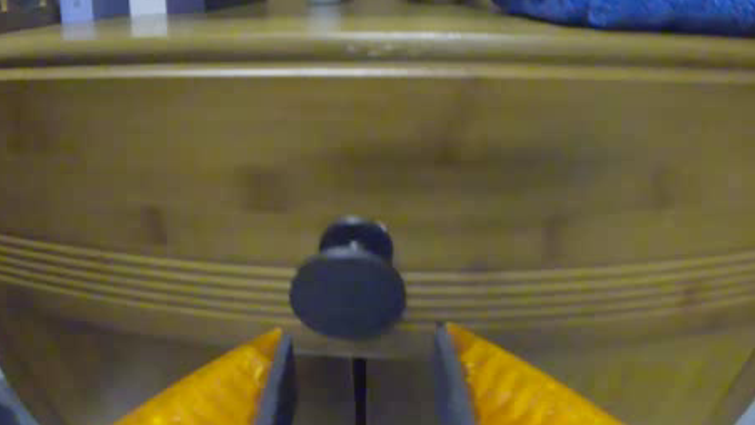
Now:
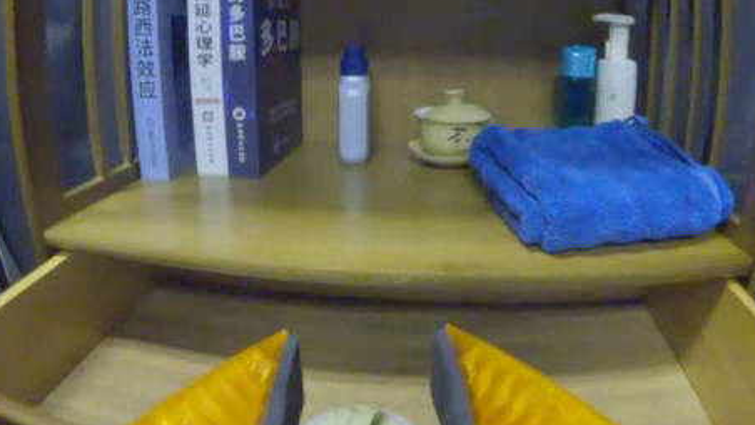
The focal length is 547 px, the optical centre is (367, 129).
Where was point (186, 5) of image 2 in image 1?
out of view
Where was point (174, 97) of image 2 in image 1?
out of view
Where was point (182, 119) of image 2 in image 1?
out of view
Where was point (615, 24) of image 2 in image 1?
out of view
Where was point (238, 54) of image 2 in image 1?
out of view
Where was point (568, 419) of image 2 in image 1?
on the gripper
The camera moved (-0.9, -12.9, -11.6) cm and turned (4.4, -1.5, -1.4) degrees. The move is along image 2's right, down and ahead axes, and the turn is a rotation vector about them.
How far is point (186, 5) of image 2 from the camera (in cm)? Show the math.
Match in image 1: out of view, so can't triangulate
Depth by eye ≈ 53.7 cm
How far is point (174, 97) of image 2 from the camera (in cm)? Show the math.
Match in image 1: out of view, so can't triangulate
Depth by eye ≈ 52.5 cm
